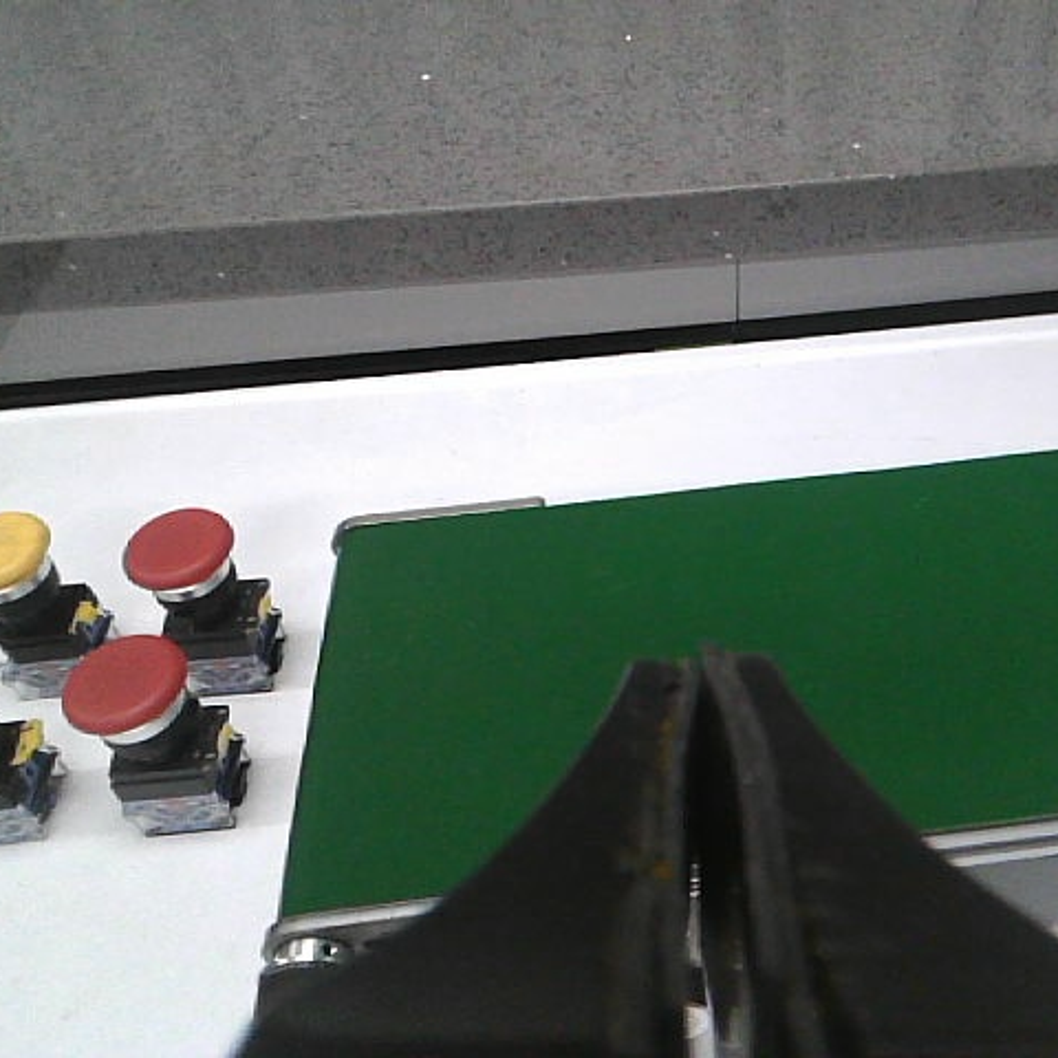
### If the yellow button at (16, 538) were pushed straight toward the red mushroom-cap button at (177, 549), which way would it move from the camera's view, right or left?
Right

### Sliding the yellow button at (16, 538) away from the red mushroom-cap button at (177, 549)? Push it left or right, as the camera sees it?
Left

